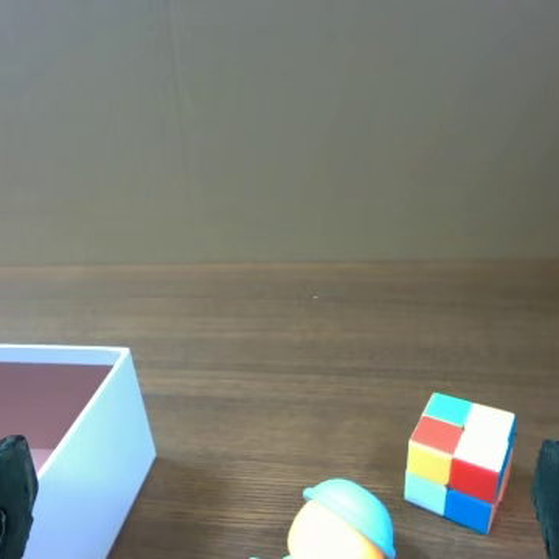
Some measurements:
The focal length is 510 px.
width of the multicoloured cube at (x=460, y=444) in scene: 5 cm
